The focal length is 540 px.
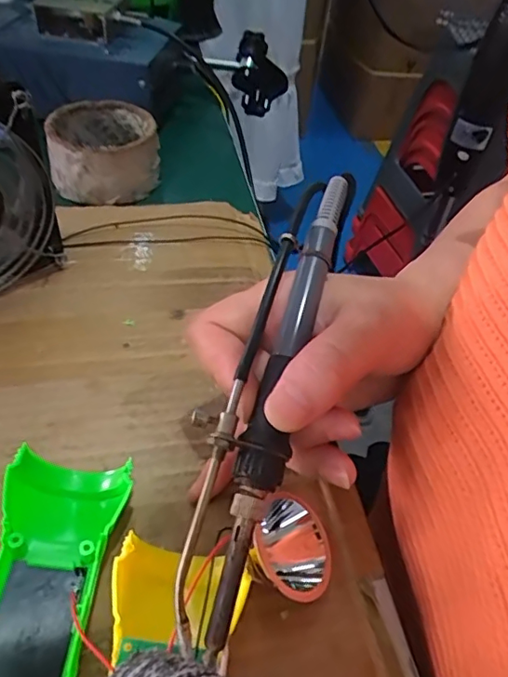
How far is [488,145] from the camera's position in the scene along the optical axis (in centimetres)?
70.2

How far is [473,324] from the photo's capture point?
0.23m

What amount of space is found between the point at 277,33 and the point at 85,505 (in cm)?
113.0

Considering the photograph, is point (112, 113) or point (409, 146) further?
point (409, 146)

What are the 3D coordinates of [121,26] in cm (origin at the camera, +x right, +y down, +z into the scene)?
(-12.2, -28.7, 49.9)

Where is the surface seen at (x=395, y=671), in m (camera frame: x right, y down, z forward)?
(0.058, 0.137, 0.224)

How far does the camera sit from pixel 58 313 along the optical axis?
1.123 feet

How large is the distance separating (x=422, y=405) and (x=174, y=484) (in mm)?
125

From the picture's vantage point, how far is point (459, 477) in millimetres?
218

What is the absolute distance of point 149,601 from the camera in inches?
8.85

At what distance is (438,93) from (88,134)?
0.94 meters

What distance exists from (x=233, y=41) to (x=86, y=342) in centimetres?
88.2

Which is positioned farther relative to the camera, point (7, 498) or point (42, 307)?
point (42, 307)

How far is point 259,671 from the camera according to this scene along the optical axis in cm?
21.7

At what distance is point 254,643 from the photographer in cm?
22.4

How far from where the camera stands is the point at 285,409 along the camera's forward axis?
8.03 inches

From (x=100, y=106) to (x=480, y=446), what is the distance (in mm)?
401

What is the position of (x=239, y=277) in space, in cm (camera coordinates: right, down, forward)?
(-1.0, -4.3, 37.9)

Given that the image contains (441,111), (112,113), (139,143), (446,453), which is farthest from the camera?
(441,111)

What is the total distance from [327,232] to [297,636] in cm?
17.4

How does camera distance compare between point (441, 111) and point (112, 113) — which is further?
point (441, 111)

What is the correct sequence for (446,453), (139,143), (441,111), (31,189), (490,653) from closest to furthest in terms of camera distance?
(490,653)
(446,453)
(31,189)
(139,143)
(441,111)

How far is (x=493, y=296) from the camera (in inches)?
8.80
